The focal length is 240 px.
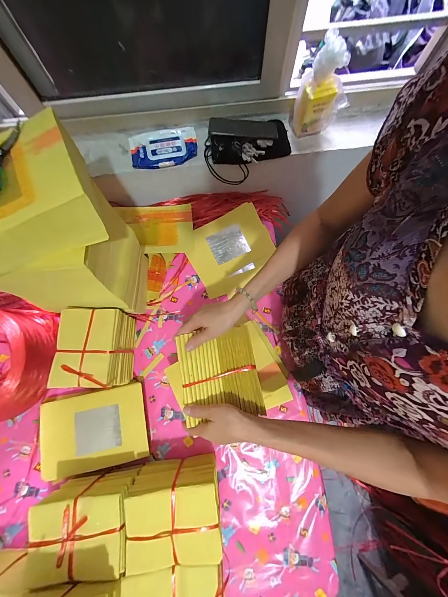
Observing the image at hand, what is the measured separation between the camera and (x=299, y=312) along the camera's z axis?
47.5 centimetres

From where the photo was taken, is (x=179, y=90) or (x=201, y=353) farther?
(x=179, y=90)

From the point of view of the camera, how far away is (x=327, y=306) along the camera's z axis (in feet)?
1.057

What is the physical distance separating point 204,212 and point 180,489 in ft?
2.165

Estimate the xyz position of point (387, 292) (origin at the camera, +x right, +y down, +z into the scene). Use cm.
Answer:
(15.4, -0.6, 22.3)

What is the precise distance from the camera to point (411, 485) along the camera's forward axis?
0.287 metres

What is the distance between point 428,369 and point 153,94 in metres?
0.713

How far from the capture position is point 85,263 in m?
0.385

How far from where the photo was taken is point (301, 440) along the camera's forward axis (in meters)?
0.339

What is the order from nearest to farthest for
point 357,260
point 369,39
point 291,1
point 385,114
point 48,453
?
1. point 357,260
2. point 291,1
3. point 48,453
4. point 385,114
5. point 369,39

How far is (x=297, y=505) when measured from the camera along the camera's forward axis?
530 mm

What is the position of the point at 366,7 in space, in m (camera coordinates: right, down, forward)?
(0.575, -1.174, 0.957)

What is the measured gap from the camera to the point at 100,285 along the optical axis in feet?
1.448

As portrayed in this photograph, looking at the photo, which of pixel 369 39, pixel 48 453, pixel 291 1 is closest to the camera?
pixel 291 1

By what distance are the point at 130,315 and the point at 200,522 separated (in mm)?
442

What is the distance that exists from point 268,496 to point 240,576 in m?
0.154

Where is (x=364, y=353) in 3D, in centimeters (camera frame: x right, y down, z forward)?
(14.8, 5.8, 24.9)

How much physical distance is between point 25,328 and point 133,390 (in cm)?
29.8

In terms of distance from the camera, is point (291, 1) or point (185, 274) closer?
point (291, 1)

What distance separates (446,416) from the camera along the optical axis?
0.190 m

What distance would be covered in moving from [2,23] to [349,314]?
79.7cm

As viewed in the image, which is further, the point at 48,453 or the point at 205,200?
the point at 205,200

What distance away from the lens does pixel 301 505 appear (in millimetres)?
528
